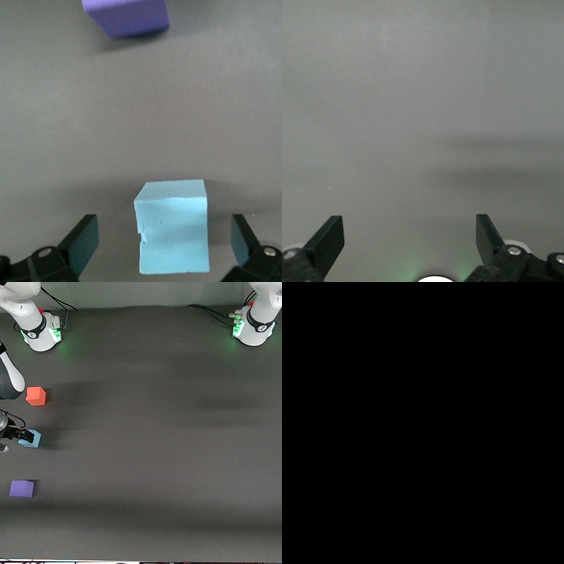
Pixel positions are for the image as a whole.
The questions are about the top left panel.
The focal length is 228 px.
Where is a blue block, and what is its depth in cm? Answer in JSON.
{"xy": [173, 226], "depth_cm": 17.4}
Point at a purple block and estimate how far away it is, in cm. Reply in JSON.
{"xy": [126, 16], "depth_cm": 18.9}
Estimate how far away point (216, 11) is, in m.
0.223
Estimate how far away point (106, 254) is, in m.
0.251
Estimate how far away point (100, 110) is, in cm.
23.6
